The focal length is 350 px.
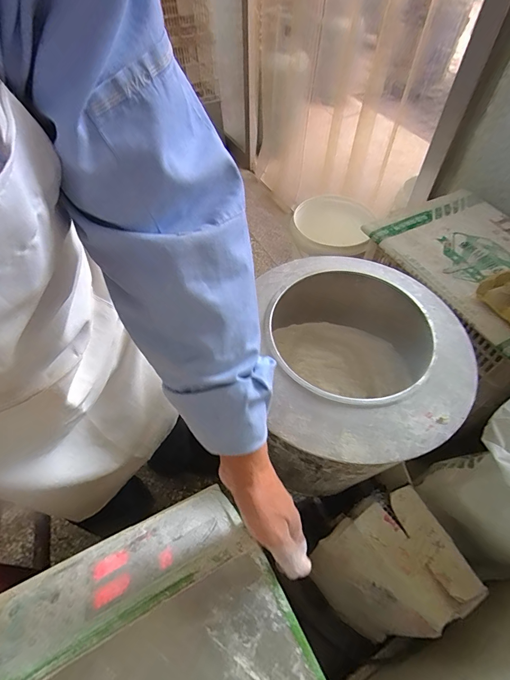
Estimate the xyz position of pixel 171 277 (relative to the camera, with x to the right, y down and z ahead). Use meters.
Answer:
(-0.059, -0.044, 0.243)

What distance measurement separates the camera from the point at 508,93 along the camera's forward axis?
0.813 metres

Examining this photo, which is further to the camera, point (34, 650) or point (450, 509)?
point (450, 509)

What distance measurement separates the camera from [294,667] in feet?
1.047

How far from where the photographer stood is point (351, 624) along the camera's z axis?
2.427 feet

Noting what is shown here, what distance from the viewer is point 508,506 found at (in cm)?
55.2

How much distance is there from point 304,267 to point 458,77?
1.955 feet

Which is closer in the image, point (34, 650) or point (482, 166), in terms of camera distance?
point (34, 650)

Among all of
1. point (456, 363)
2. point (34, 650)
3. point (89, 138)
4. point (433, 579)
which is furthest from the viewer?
point (433, 579)

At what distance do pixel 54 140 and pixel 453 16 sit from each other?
64.06 inches

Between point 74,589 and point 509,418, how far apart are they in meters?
0.596

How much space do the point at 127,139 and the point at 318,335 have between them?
58.6 cm

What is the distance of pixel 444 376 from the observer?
45.8 centimetres

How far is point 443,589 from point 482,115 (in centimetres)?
106.7

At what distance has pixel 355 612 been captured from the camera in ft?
2.259

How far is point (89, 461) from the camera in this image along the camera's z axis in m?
0.572

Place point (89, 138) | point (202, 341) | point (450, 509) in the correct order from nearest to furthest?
point (89, 138) < point (202, 341) < point (450, 509)

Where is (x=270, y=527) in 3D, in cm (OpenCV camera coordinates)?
(1.3, 16.1, 29.9)

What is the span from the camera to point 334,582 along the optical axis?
0.675m

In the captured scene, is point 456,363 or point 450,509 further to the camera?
point 450,509

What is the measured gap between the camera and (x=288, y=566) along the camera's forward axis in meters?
0.318

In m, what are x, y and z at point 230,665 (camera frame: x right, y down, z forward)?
(-0.022, 0.300, 0.321)

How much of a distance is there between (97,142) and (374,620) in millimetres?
847
